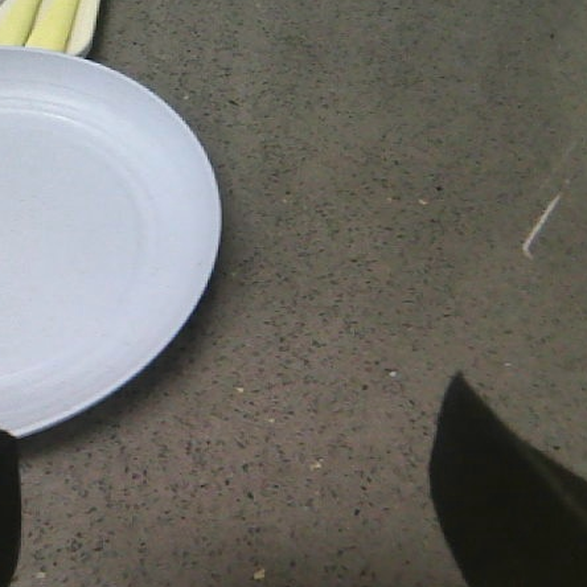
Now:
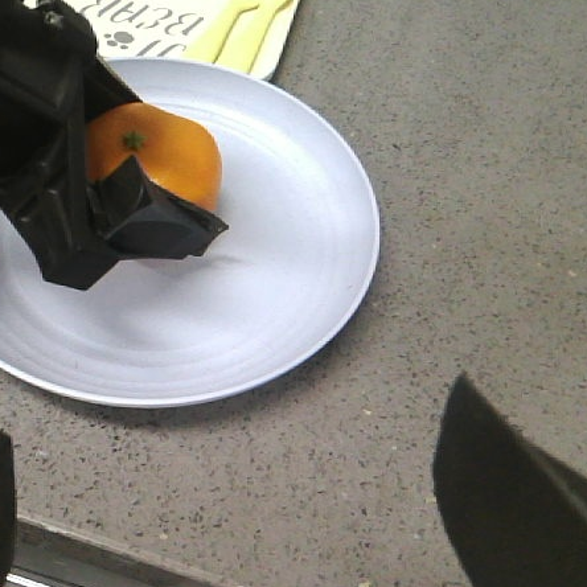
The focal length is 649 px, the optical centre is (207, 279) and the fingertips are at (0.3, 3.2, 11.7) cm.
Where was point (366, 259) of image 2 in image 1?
[211, 231]
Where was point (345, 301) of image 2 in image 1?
[196, 279]
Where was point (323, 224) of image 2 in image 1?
[165, 200]
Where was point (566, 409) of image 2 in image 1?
[434, 341]
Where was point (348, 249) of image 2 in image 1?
[192, 222]
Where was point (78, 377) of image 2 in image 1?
out of view
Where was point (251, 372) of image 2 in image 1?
[111, 374]
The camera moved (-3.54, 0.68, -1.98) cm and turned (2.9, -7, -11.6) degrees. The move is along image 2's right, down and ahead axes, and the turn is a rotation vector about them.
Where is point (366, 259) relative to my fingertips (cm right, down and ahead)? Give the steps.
Match in image 1: (211, 231)
Lens distortion: small
Without the rotation = (211, 231) rotated by (-2.9, 7, 11.6) degrees = (296, 273)
Parallax in x = 296 − 366 = -70 px
Pixels from centre = 296 − 207 = 89 px
Depth = (focal length × move right − pixels from centre × move ahead) ÷ parallax = (649 × (-3.54) − 89 × (-1.98)) ÷ (-70) = (-2297.46 − (-176.22)) ÷ (-70) = -2121.24 ÷ (-70) = 30.3 cm
Right of the camera = (x − centre x) × depth ÷ focal length = (366 − 207) × 30.3 ÷ 649 = 7.4 cm
Down from the camera = (y − centre y) × depth ÷ focal length = (259 − 279) × 30.3 ÷ 649 = -0.9 cm
From the fingertips = (right, down, depth) − fingertips = (7.4, -0.9, 30.3) − (0.3, 3.2, 11.7) = (7.1, -4.1, 18.6) cm
Would closing now pinch that exact spot? no
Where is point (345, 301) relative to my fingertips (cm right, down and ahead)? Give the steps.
Match in image 1: (196, 279)
Lens distortion: small
Without the rotation = (196, 279) rotated by (-2.9, 7, 11.6) degrees = (272, 318)
Parallax in x = 272 − 345 = -73 px
Pixels from centre = 272 − 207 = 65 px
Depth = (focal length × move right − pixels from centre × move ahead) ÷ parallax = (649 × (-3.54) − 65 × (-1.98)) ÷ (-73) = (-2297.46 − (-128.7)) ÷ (-73) = -2168.76 ÷ (-73) = 29.7 cm
Right of the camera = (x − centre x) × depth ÷ focal length = (345 − 207) × 29.7 ÷ 649 = 6.3 cm
Down from the camera = (y − centre y) × depth ÷ focal length = (301 − 279) × 29.7 ÷ 649 = 1.0 cm
From the fingertips = (right, down, depth) − fingertips = (6.3, 1.0, 29.7) − (0.3, 3.2, 11.7) = (6.0, -2.2, 18.0) cm
Would closing now pinch that exact spot? no
